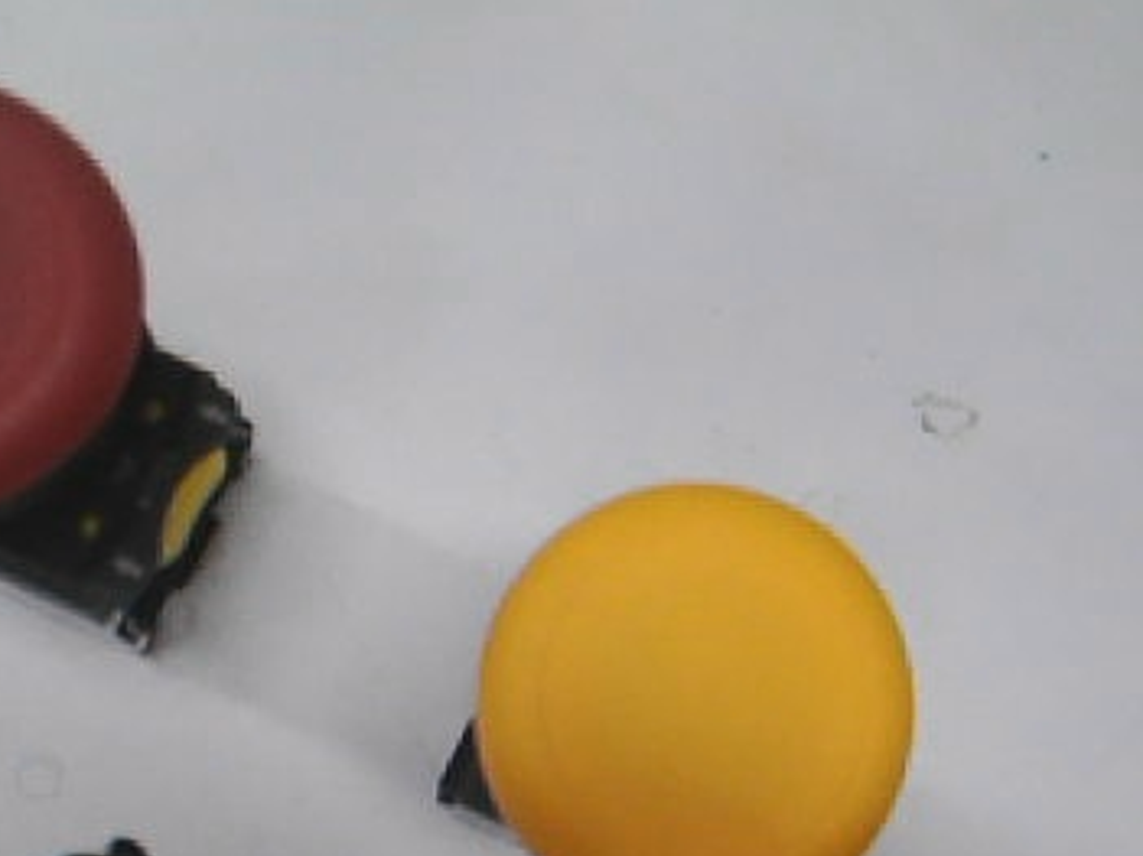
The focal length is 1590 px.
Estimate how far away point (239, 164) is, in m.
0.215
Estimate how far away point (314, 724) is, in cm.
20.3
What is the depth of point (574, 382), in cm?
21.8
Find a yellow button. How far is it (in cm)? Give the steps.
Pixel: (698, 665)
Edge pixels: (480, 706), (910, 706)
Apparent size = 910 - 480 = 430 px
True size ≈ 3.8 cm
Depth = focal length × true size / apparent size = 1590 × 3.8 / 430 = 14.1 cm
